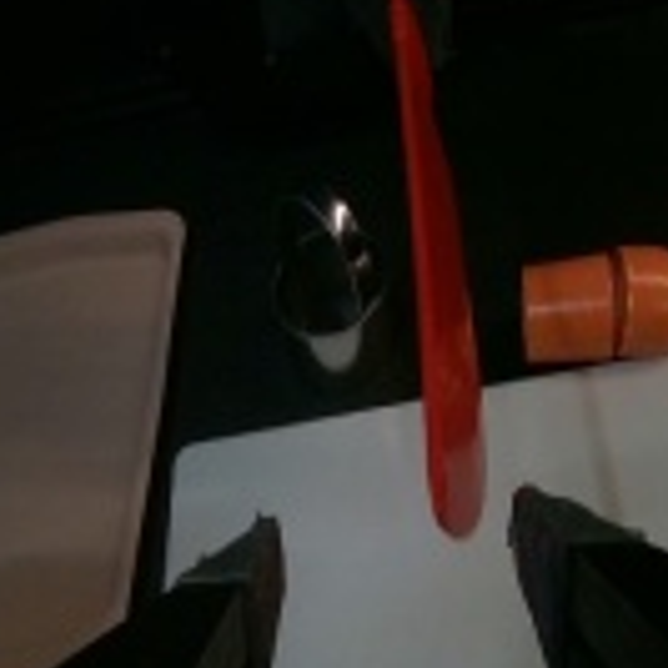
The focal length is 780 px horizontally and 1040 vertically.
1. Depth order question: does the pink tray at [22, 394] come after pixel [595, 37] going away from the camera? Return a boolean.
False
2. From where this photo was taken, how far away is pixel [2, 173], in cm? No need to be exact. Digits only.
52
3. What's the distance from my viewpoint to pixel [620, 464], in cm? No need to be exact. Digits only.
31
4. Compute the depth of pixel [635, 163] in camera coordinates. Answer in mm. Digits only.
403
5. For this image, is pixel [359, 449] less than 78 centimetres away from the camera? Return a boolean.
True
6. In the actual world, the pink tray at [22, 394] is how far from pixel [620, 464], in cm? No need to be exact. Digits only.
29
